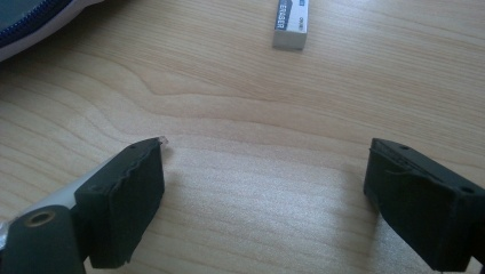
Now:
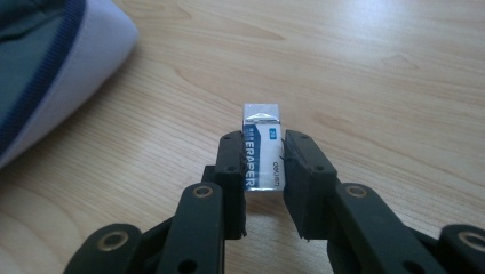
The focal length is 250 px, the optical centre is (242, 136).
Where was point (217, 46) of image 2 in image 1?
out of view
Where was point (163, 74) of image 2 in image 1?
out of view
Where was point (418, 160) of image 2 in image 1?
[420, 23]
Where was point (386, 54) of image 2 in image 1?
out of view
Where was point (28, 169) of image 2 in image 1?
[80, 40]
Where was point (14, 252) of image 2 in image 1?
[82, 93]
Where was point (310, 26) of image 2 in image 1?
out of view
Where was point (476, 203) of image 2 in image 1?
[469, 47]
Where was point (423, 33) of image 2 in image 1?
out of view
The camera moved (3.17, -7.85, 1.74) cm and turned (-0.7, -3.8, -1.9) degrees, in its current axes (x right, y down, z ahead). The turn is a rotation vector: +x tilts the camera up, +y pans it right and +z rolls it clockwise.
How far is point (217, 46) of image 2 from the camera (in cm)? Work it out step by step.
In image 1: out of view, so can't triangulate
Estimated depth ~ 16.8 cm
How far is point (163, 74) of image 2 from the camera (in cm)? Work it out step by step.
In image 1: out of view, so can't triangulate
Estimated depth ~ 15.8 cm
